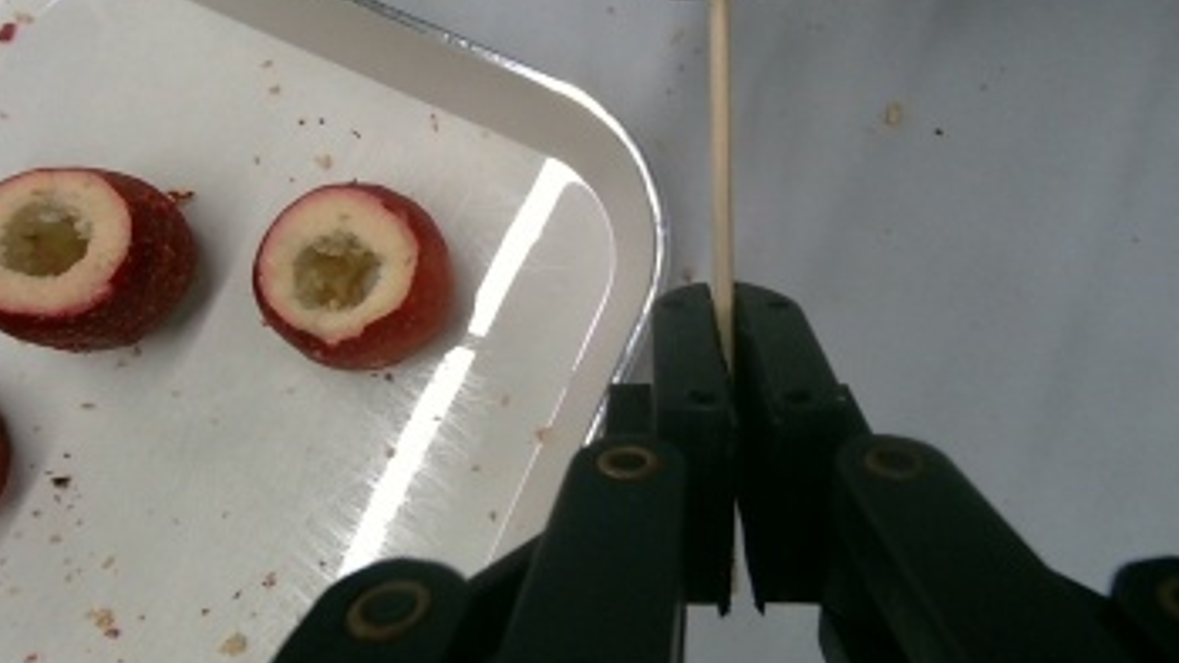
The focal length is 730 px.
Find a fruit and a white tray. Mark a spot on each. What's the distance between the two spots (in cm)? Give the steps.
Fruit: at (352, 277), depth ≈ 11.6 cm
White tray: at (234, 469), depth ≈ 12.8 cm
Gap across the image ≈ 4.2 cm
Depth gap = 12.8 − 11.6 = 1.2 cm
Distance = √(gap across the image² + depth gap²) = √(4.2² + 1.2²) = 4.4 cm
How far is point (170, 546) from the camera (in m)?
0.126
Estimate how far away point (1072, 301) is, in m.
0.139
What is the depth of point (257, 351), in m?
0.131
